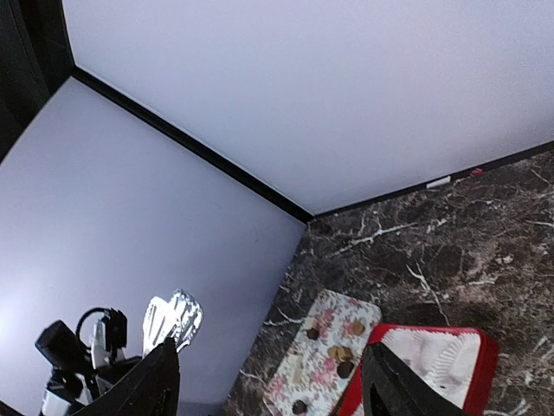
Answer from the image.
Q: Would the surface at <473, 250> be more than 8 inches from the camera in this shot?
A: Yes.
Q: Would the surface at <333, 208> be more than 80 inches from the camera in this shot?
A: No.
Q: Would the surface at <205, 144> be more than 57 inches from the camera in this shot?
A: No.
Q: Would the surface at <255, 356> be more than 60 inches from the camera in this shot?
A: No.
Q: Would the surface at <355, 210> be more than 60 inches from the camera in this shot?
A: No.
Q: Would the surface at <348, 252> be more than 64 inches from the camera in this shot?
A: No.
